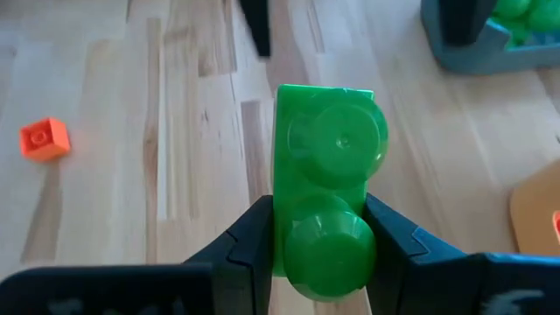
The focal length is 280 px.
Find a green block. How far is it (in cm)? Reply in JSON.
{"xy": [331, 136], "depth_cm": 8.0}
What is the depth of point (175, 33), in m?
0.34
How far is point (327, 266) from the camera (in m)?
0.08
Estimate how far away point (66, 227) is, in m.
0.27
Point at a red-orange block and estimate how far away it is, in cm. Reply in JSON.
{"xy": [44, 136], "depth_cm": 27.5}
